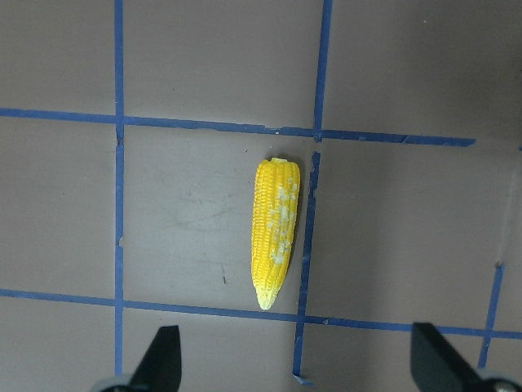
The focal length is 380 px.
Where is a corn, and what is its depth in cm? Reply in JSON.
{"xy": [276, 189], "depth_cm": 42.1}
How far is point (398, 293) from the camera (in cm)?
48.6
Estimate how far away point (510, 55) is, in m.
0.43
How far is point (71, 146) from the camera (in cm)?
47.0
